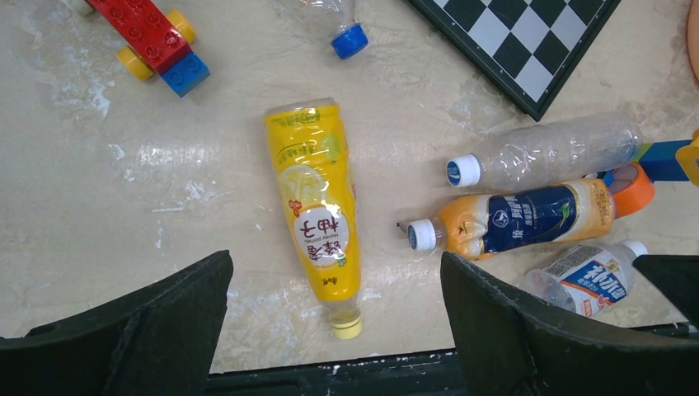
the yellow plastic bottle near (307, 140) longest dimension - 218 mm
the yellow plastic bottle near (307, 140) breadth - 57 mm
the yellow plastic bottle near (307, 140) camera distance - 278 mm
